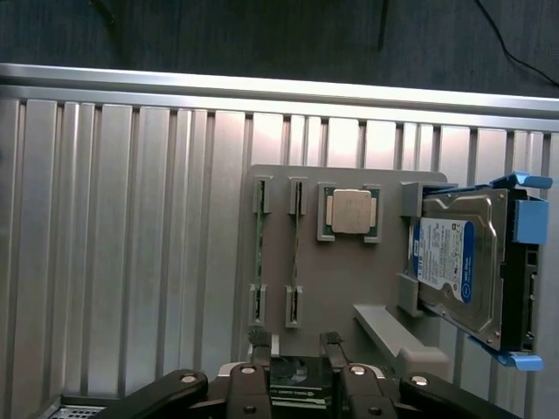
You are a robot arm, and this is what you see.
Carrying the hard drive to the square silver processor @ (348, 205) means a horizontal move to the left in the frame.
the square silver processor is the destination; in depth from the camera, the hard drive goes farther
Sliding the square silver processor over to the hard drive would move it in the image in this vertical direction: down.
